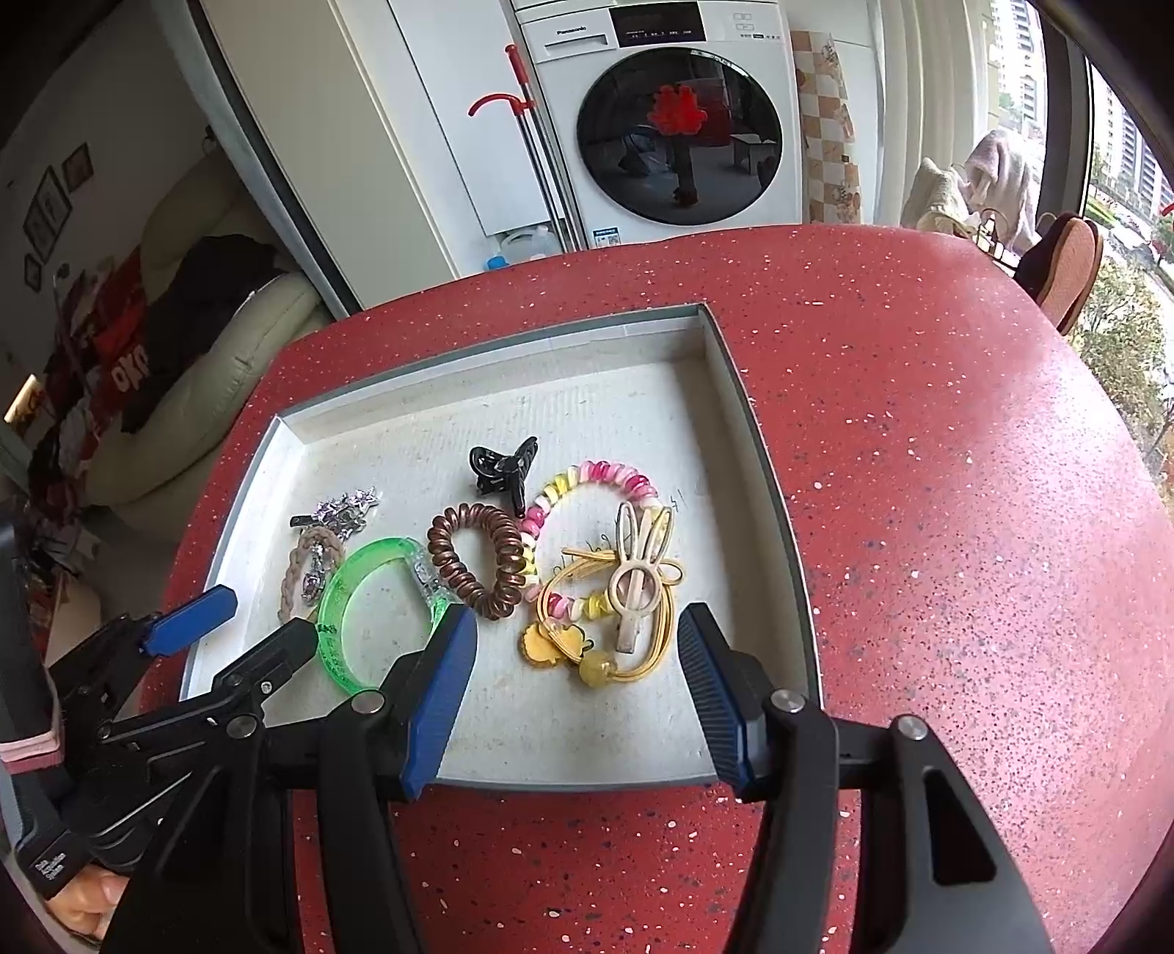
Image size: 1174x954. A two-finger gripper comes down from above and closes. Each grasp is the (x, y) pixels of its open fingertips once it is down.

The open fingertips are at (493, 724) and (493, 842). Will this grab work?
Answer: Yes

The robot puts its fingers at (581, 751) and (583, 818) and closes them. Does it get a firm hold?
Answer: Yes

